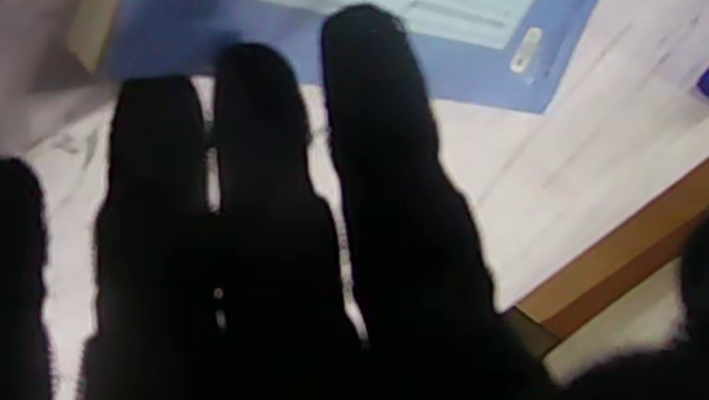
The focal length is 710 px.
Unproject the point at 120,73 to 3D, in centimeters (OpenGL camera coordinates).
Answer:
(-4.4, 2.4, -12.8)

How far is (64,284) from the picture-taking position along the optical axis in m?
0.157

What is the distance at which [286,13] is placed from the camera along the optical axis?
15.0 centimetres

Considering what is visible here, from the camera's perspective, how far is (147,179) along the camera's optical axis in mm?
106

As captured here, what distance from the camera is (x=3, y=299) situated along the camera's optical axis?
9.5cm

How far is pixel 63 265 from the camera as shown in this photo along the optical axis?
0.154 m

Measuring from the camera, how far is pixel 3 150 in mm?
134

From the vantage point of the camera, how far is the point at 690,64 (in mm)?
456

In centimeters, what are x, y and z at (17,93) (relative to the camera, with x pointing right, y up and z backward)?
(-6.5, 2.0, -12.8)

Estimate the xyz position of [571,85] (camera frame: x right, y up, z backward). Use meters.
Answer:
(0.095, 0.052, -0.338)

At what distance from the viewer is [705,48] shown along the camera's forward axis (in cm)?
45.3

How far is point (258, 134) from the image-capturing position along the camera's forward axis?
0.112m
